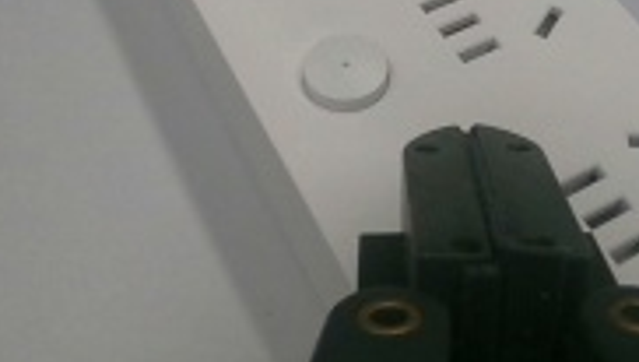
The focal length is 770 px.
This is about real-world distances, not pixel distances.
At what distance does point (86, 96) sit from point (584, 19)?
0.340ft

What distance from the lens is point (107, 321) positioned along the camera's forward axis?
0.465ft

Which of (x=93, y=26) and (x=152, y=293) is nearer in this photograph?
(x=152, y=293)

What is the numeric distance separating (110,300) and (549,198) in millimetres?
92

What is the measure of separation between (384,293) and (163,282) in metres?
0.08

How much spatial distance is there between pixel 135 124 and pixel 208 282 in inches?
1.58

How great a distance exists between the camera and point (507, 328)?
0.236ft

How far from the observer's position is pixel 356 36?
5.08 inches

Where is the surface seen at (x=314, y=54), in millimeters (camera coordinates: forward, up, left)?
(127, 21, 1)

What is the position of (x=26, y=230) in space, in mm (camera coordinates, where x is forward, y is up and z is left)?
(152, -9, 56)

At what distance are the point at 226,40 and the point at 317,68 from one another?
18mm

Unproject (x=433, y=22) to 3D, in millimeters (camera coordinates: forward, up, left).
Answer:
(131, 28, -20)

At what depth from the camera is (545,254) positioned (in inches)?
2.76

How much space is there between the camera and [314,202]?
0.12 m

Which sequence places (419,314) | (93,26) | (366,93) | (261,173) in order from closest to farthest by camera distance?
(419,314) → (366,93) → (261,173) → (93,26)

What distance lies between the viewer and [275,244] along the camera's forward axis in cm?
14.7

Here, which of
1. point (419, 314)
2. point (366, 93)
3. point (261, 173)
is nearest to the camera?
point (419, 314)

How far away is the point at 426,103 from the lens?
0.12m

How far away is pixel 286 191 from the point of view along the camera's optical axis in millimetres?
127

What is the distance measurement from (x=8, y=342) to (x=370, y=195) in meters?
0.07

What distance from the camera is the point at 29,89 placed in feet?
0.55

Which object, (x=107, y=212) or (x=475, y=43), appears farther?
(x=107, y=212)
